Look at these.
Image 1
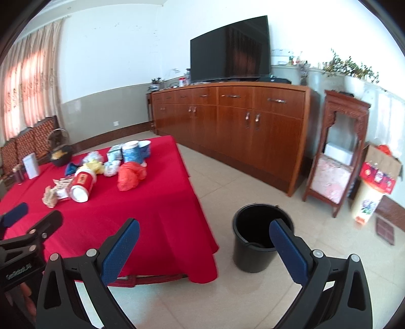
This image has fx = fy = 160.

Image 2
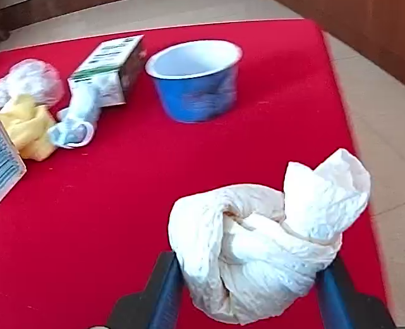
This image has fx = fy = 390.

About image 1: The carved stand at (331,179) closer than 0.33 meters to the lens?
Nope

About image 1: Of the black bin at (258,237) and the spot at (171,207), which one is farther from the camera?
Of the two, the spot at (171,207) and the black bin at (258,237), the farther is the black bin at (258,237).

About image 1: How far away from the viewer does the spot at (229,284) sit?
The depth at the spot at (229,284) is 0.531 meters.

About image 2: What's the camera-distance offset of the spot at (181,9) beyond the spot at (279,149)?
Compared with the spot at (279,149), the spot at (181,9) is farther from the lens by 1.930 meters.

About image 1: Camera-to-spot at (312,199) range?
The spot at (312,199) appears at a camera distance of 0.962 meters.

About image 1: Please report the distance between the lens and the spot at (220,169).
The camera's distance to the spot at (220,169) comes out to 1.407 meters.

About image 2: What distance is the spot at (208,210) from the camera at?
From where the picture was taken, the spot at (208,210) is about 0.112 meters away.

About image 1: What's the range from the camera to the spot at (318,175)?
The camera is separated from the spot at (318,175) by 0.840 meters.

